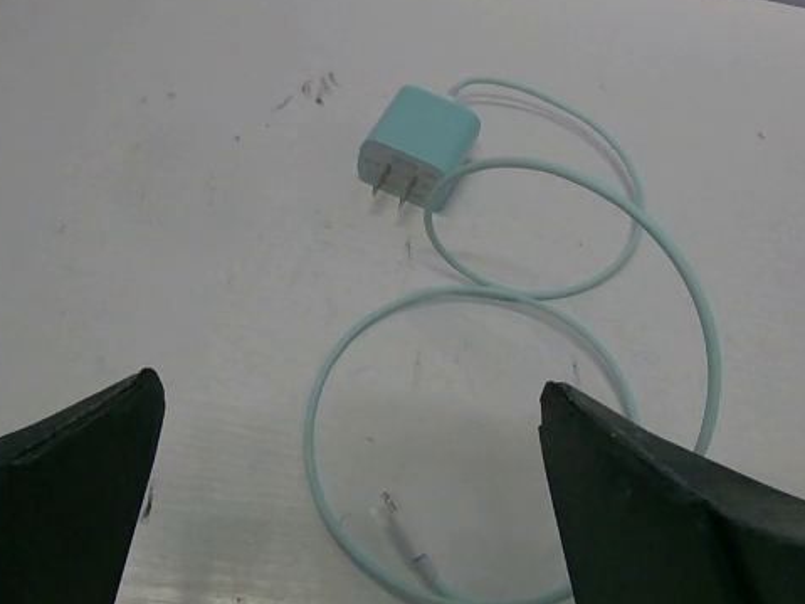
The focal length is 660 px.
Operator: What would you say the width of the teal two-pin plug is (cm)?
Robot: 4 cm.
